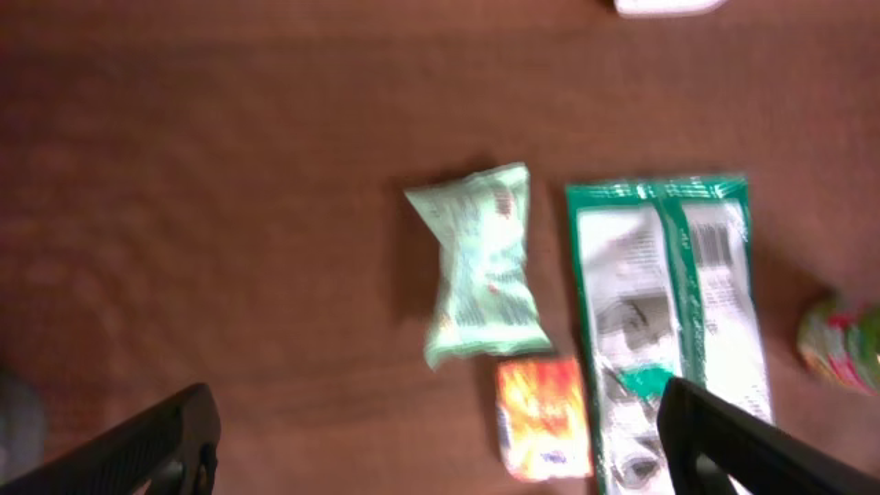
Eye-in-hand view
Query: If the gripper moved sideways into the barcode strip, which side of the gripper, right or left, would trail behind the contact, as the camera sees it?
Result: left
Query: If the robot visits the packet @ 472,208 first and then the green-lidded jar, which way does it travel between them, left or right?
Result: right
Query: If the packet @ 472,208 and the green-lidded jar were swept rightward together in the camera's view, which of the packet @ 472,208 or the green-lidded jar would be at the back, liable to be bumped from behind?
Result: the packet
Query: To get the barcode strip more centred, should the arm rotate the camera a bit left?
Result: no
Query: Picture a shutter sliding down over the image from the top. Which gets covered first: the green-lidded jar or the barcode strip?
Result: the barcode strip
